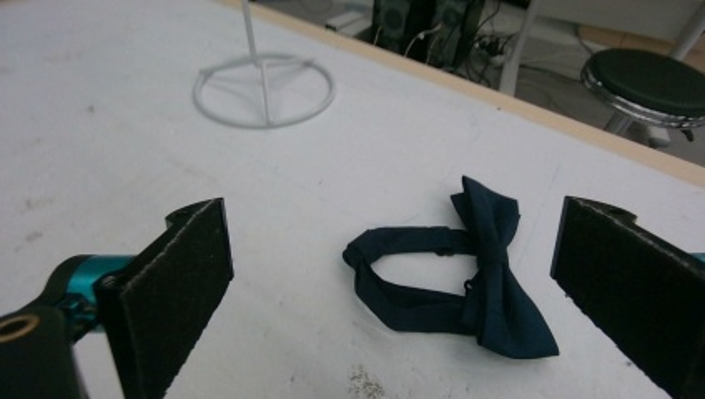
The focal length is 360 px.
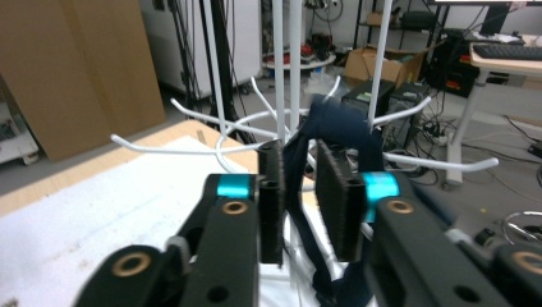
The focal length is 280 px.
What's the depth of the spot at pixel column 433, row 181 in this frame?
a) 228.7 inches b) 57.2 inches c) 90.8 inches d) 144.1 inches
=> b)
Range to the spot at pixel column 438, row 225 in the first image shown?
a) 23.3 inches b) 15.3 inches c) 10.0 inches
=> c)
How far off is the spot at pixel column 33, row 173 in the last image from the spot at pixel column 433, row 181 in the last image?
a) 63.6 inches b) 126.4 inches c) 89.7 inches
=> c)
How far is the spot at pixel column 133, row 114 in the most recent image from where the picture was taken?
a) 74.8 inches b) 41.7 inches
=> a)
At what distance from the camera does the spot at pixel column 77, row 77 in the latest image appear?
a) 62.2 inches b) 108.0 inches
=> a)
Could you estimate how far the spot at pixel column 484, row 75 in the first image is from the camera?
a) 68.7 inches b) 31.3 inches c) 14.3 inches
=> a)
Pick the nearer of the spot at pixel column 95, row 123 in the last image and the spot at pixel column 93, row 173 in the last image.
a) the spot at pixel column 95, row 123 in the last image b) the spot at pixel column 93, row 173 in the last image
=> b)
